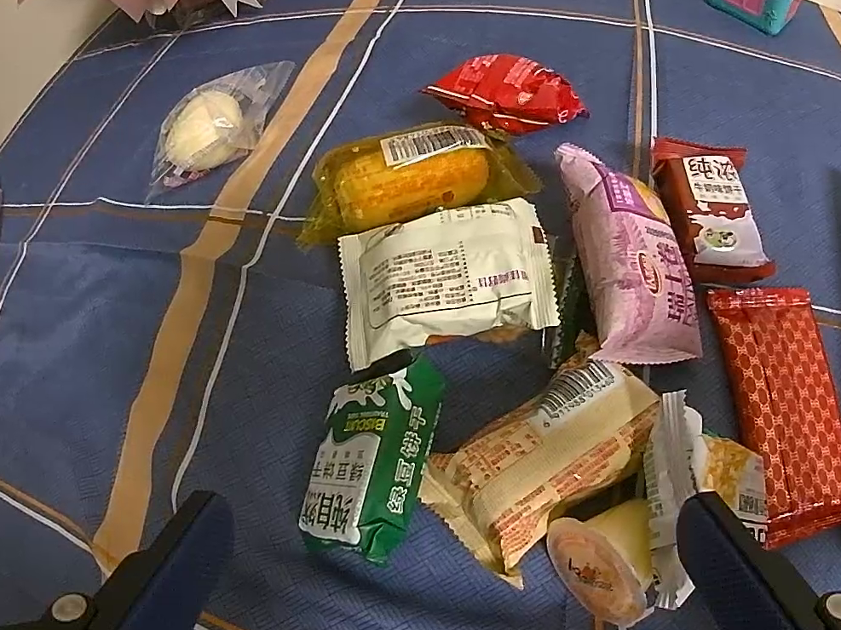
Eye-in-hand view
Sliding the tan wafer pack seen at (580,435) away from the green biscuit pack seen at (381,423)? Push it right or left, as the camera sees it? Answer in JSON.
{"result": "right"}

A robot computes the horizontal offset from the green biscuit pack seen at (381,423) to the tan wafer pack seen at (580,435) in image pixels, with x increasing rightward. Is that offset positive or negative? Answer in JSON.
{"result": "positive"}

